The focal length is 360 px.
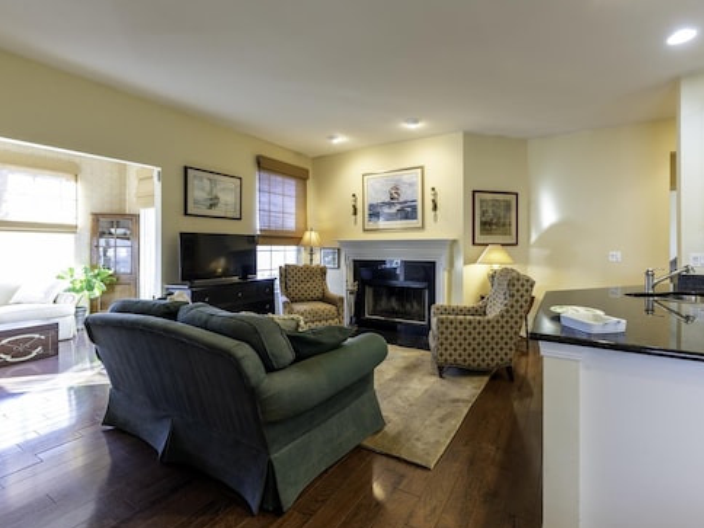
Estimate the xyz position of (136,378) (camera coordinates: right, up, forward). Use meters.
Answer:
(-1.30, -0.70, 2.36)

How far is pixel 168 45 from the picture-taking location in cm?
274

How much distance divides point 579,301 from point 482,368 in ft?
4.74

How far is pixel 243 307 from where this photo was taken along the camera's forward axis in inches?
178

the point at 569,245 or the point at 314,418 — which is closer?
the point at 314,418

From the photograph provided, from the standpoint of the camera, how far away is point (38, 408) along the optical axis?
307 centimetres

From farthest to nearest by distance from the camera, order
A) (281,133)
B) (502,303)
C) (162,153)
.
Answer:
(281,133) > (162,153) > (502,303)

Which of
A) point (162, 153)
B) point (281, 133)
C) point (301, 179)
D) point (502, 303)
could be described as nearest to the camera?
point (502, 303)

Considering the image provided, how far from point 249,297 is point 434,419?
9.22 feet

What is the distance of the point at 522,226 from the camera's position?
4.83 meters

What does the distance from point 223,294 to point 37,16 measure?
2678mm

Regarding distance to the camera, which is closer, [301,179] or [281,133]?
[281,133]

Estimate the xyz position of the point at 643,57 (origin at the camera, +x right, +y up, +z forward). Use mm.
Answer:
(2278, 1609, 2545)

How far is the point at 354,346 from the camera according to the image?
2.22m

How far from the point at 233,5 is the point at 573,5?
2.08 m

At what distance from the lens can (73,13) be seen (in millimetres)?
2413

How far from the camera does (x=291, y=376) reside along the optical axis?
178 centimetres

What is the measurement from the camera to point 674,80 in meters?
2.86

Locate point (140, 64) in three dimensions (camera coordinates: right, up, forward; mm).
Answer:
(-1713, 1642, 3077)

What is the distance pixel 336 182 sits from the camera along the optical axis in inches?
224

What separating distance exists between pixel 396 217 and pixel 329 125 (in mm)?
1548

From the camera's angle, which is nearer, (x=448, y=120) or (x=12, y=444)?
(x=12, y=444)

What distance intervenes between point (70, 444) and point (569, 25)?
4.22 m
